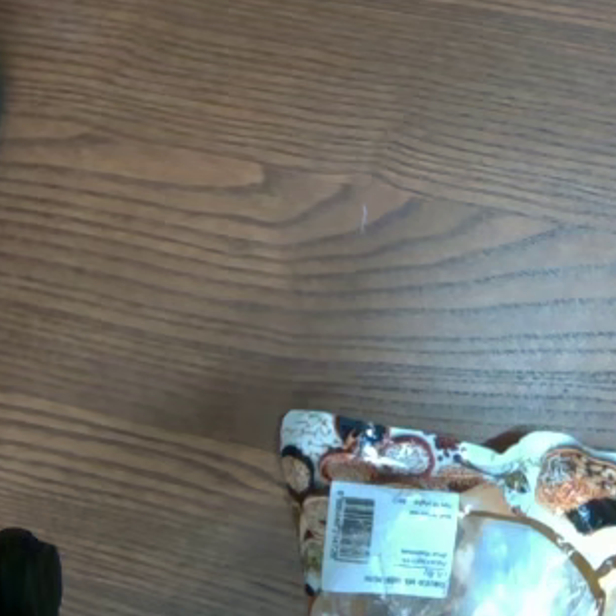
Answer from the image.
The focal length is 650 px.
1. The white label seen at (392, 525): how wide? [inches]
1.9in
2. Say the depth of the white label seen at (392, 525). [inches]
9.4in
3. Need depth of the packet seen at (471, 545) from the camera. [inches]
9.5in
